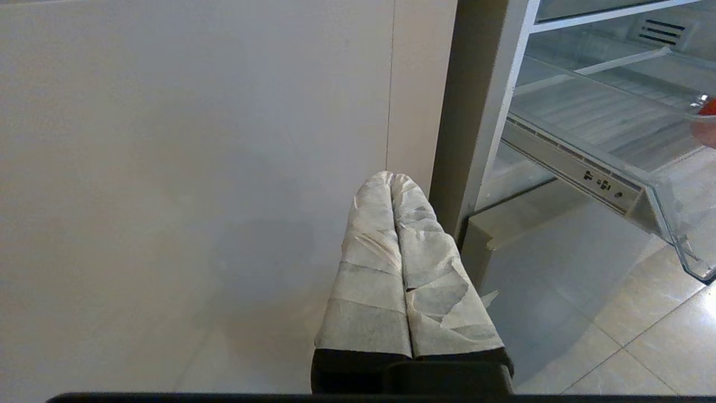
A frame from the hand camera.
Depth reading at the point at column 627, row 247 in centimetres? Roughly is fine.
The depth is 77 cm.
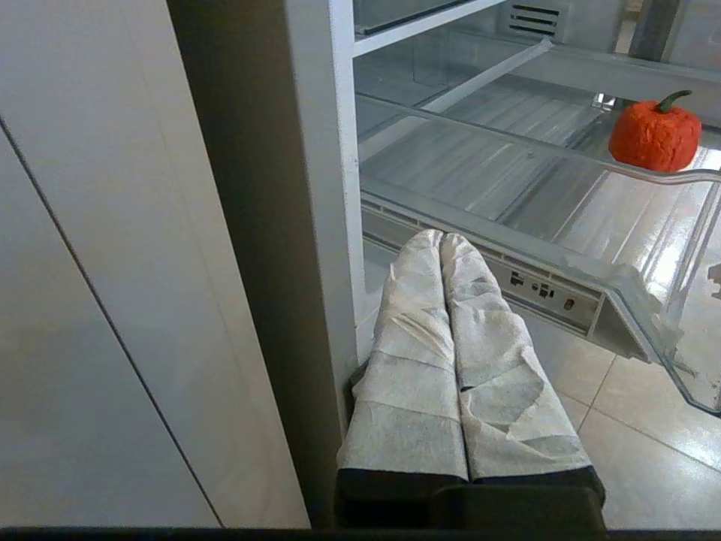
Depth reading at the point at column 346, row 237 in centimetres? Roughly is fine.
The depth is 31 cm.
